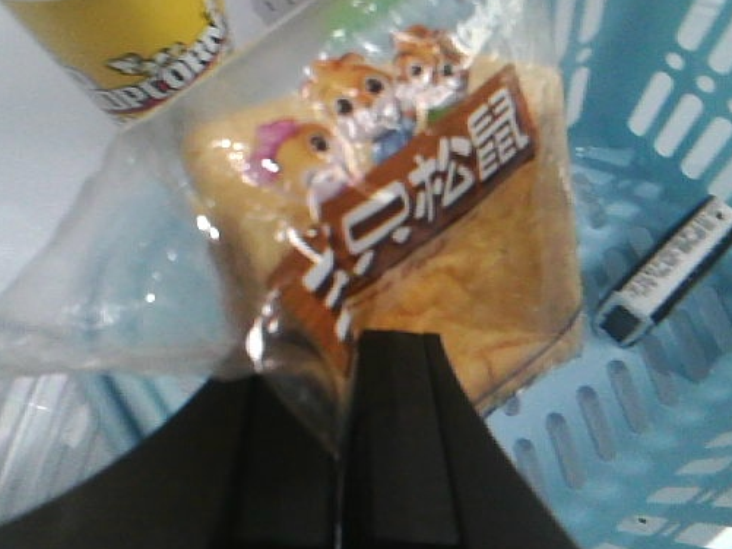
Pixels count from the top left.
distant one of the surface at (422,98), the surface at (75,13): surface at (75,13)
depth of the surface at (490,43) (metres): 0.138
spatial distance the surface at (422,98) to the surface at (633,324) (metres): 0.265
direct distance the surface at (490,43)–the surface at (243,342) (metres): 0.077
the surface at (243,342) depth value (metres): 0.105
